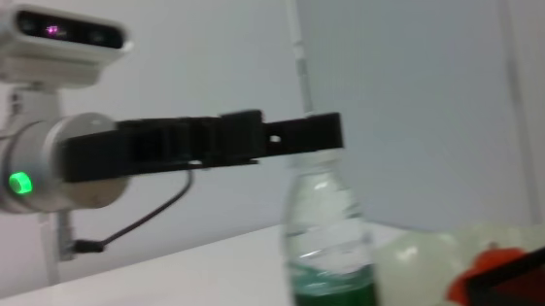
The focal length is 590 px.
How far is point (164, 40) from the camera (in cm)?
85.2
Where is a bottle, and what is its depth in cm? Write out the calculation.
Location: (326, 235)
Endpoints: (285, 242), (368, 232)
Apparent span = sqrt((368 - 285)^2 + (242 - 232)^2) = 84 px
True span ≈ 5.4 cm
Distance from the camera = focal length * true span / apparent span = 590 * 5.4 / 84 = 37.9 cm
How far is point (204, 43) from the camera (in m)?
0.881
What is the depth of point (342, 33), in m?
0.863
